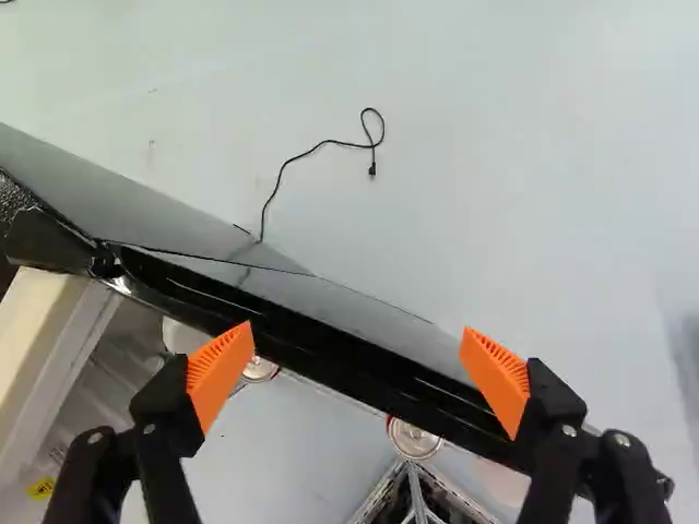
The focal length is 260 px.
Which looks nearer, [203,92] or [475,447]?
[475,447]

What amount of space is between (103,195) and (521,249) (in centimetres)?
117.0

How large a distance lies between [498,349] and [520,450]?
5.0 cm

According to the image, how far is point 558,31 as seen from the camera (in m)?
1.020

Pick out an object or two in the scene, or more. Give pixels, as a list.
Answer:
- black cable (328, 142)

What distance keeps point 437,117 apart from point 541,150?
1.390ft

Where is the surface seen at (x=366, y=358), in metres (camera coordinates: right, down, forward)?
(0.006, 0.066, 0.209)

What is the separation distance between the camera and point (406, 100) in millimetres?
1052

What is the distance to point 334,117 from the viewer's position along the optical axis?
1073 mm

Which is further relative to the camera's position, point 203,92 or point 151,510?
point 203,92

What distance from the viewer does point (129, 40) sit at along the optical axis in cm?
117.9

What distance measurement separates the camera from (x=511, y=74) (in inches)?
40.39

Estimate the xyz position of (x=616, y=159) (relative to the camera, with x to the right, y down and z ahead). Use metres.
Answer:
(1.003, -0.454, 0.990)

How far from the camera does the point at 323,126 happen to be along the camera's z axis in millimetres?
1075

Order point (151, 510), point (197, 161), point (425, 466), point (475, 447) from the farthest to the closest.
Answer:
point (197, 161) → point (425, 466) → point (475, 447) → point (151, 510)

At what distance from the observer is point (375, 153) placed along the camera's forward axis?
41.47 inches

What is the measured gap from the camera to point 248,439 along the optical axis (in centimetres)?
94.2

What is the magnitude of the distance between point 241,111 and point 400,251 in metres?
0.907
